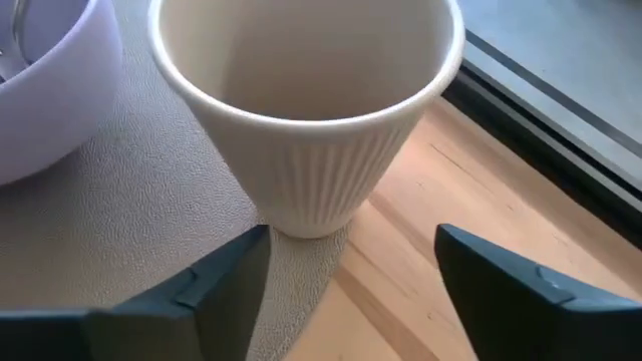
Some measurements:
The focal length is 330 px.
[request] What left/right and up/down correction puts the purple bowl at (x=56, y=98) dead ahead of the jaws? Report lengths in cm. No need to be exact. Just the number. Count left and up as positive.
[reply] [12, 4]
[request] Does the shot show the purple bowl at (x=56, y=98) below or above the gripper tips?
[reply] above
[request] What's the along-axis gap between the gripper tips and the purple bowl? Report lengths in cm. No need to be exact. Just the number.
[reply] 3
